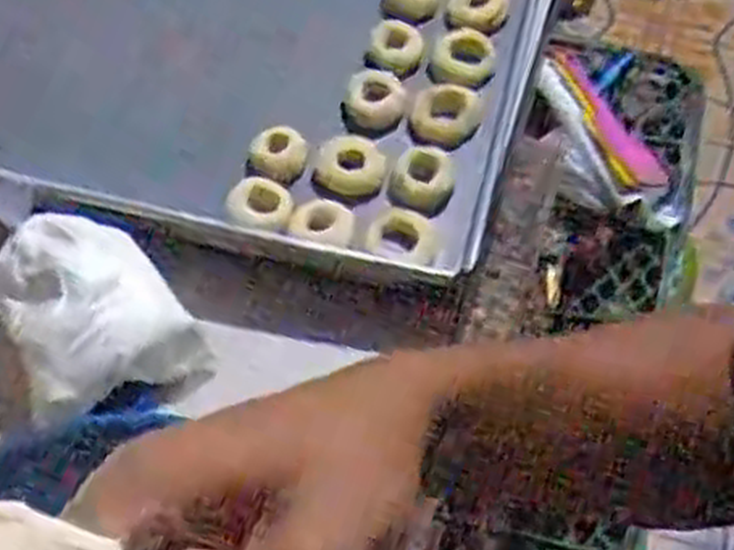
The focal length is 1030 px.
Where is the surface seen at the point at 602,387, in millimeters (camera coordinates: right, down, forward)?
(93, 45, 407)

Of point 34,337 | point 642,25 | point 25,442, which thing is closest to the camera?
point 25,442

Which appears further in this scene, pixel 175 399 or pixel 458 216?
pixel 458 216

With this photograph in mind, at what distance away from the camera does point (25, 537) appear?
0.850 ft

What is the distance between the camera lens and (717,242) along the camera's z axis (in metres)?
1.908

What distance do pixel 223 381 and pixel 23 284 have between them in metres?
0.128

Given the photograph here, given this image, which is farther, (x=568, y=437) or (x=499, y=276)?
(x=499, y=276)

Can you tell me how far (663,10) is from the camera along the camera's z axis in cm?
230.4

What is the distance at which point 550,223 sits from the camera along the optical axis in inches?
34.20

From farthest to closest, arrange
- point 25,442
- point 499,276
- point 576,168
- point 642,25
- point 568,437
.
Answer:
1. point 642,25
2. point 576,168
3. point 499,276
4. point 25,442
5. point 568,437

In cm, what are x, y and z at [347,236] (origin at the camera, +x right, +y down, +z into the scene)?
(-1.2, -2.5, 65.8)

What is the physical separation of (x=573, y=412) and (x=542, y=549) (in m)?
0.057

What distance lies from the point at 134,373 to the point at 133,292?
46 mm

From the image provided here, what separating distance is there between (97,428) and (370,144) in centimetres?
28.3

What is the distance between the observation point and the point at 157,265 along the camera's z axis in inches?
25.57

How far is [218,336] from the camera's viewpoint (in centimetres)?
62.7

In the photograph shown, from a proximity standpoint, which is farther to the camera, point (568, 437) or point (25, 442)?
point (25, 442)

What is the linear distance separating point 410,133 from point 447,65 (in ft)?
0.235

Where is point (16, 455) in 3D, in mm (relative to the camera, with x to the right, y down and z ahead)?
(-173, 89, 524)

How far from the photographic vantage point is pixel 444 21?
2.545 feet

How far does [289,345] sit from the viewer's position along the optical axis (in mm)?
640

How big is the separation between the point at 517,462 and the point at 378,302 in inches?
10.31

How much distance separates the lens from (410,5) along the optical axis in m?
0.792
